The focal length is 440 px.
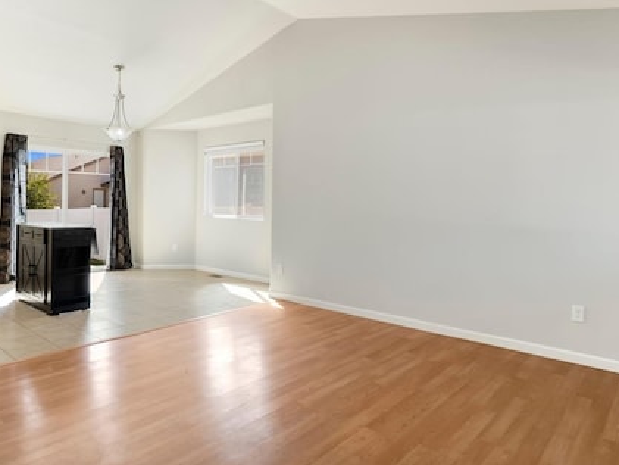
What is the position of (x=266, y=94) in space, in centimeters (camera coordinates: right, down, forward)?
(-52, -171, 534)

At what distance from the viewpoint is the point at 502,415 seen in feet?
8.18

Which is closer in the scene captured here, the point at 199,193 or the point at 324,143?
the point at 324,143

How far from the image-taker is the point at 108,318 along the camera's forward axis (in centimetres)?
442

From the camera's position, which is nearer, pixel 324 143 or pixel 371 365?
pixel 371 365

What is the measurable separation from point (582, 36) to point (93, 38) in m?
4.63

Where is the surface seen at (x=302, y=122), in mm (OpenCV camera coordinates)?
(-81, -1253, 4912)

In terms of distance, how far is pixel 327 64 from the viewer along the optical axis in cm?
464

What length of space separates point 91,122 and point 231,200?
2.55 metres

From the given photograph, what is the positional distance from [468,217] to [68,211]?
20.5ft

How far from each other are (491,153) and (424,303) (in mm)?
1471

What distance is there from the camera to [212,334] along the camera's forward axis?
3.92 m

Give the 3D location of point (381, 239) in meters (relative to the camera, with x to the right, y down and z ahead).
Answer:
(0.71, 0.06, 4.32)

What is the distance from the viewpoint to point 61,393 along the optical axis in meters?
2.73

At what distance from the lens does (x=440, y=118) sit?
12.6ft

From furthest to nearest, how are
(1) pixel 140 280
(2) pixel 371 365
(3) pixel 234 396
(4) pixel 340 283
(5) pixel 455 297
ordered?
(1) pixel 140 280
(4) pixel 340 283
(5) pixel 455 297
(2) pixel 371 365
(3) pixel 234 396

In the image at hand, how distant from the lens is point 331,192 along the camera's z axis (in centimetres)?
468

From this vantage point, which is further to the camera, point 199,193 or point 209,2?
point 199,193

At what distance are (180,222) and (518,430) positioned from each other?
20.9 ft

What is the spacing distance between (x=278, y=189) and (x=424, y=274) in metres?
2.02

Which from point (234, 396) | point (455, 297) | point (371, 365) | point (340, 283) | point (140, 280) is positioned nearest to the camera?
point (234, 396)

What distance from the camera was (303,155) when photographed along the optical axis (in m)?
4.91

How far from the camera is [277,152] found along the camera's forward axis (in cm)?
515
